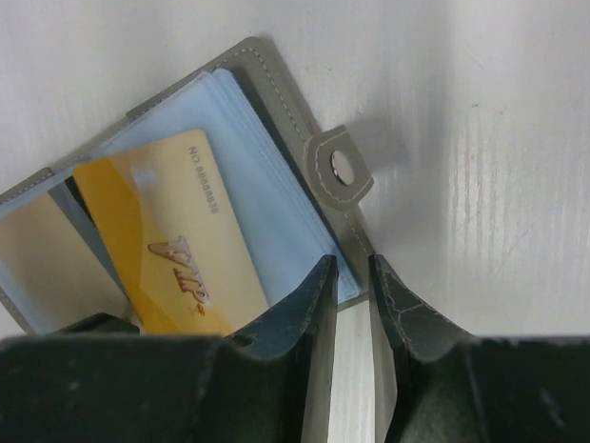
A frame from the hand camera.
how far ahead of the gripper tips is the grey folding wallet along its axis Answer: Around 1.5 cm.
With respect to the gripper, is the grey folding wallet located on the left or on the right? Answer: Left.
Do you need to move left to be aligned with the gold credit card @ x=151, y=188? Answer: Yes.
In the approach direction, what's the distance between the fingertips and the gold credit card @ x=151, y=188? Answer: Around 2.2 cm.
